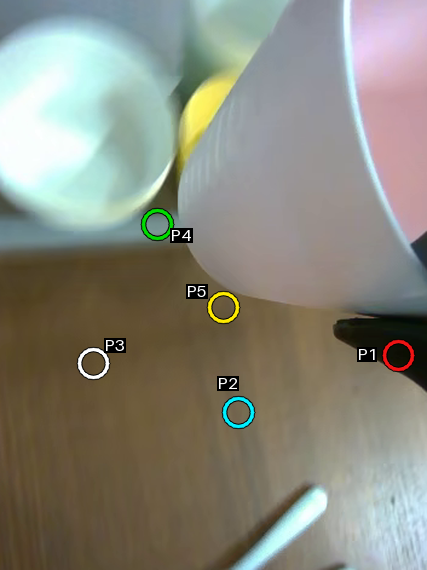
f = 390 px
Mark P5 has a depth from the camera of 330 mm.
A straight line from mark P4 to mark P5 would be 87 mm long.
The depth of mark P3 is 297 mm.
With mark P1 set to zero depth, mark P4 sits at 261 mm.
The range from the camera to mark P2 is 321 mm.
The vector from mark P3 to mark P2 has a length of 124 mm.
